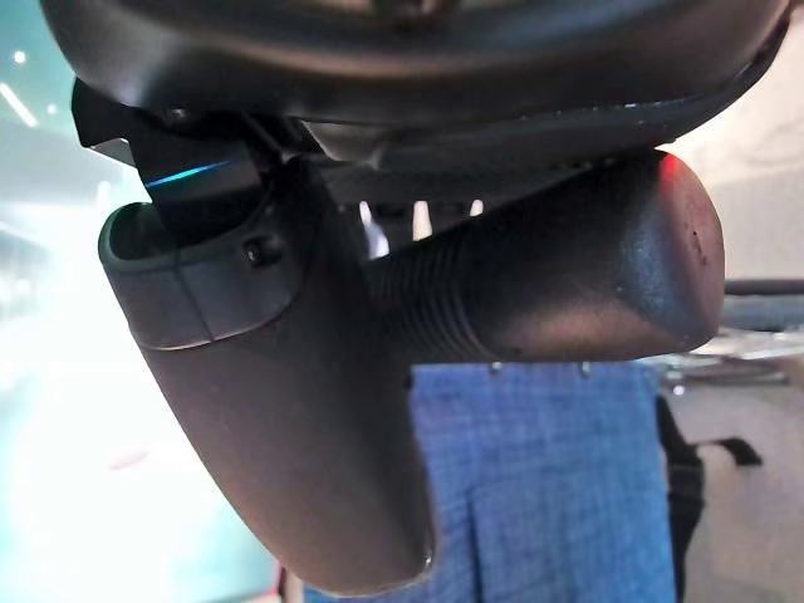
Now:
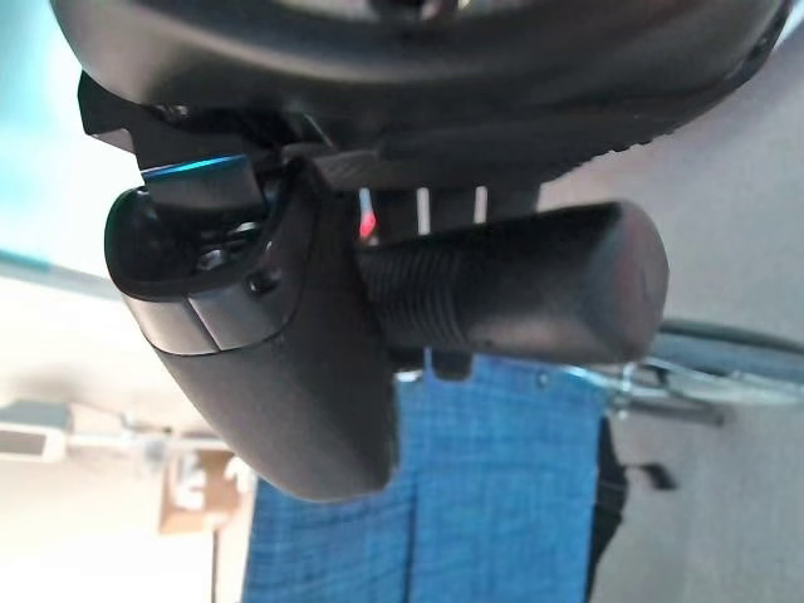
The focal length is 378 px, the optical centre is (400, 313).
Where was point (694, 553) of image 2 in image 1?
[795, 529]
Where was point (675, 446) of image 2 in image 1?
[752, 416]
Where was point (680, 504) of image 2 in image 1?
[773, 479]
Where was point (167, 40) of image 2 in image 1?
on the gripper
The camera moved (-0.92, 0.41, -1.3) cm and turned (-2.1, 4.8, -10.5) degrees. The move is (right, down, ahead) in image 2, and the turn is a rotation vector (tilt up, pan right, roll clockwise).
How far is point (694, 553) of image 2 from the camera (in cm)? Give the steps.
In image 1: (795, 529)
Lens distortion: too large to triangulate
Depth by eye: about 61.5 cm
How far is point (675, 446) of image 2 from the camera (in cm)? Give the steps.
In image 1: (752, 416)
Lens distortion: small
Corrected for the turn = (752, 416) rotated by (2.1, -4.8, 10.5) degrees = (673, 450)
Parallax in y = 450 - 446 = 4 px, too small to triangulate
Depth by eye: about 67.6 cm
